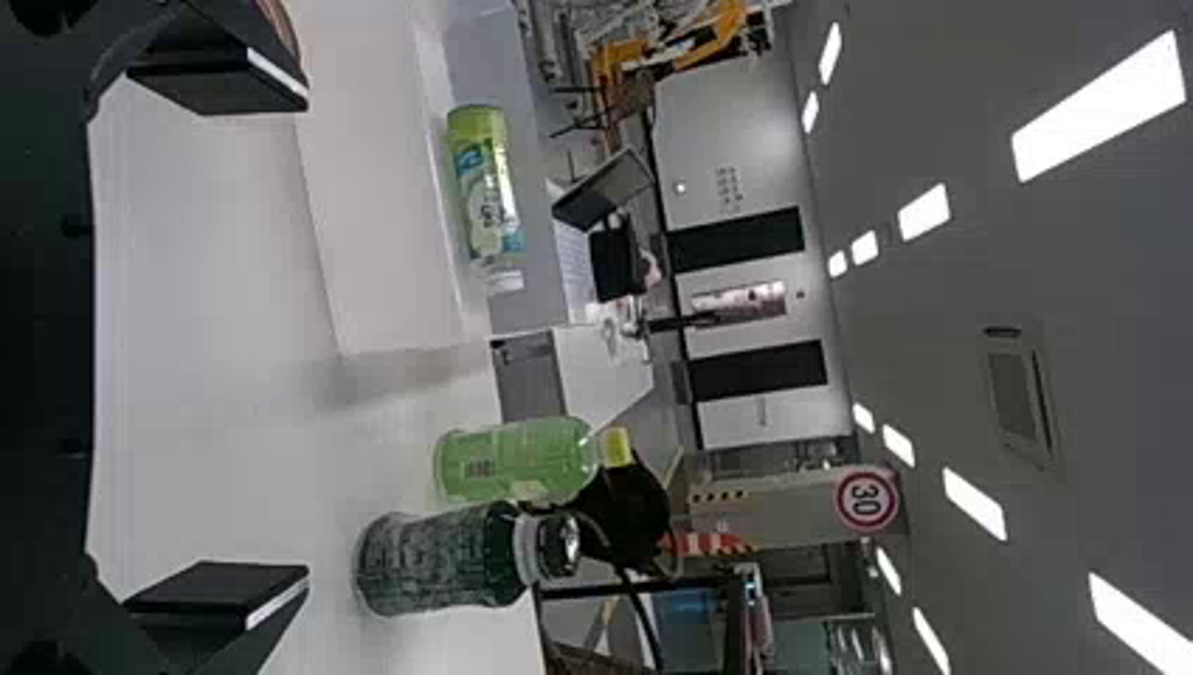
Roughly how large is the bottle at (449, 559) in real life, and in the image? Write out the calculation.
Actual span ≈ 14.0 cm
Edge pixels: (355, 567), (579, 548)
Span in pixels = √((579 − 355)² + (567 − 548)²) = 225 px
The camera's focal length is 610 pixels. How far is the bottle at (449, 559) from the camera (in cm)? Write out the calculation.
Distance from the camera = focal length × actual span / span in pixels = 610 × 14.0 / 225 = 38.0 cm
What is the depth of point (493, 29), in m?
0.614
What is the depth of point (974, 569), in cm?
500.9
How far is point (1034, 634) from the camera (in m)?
4.153
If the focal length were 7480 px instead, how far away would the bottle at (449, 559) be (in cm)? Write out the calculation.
Distance from the camera = focal length × actual span / span in pixels = 7480 × 14.0 / 225 = 465.4 cm
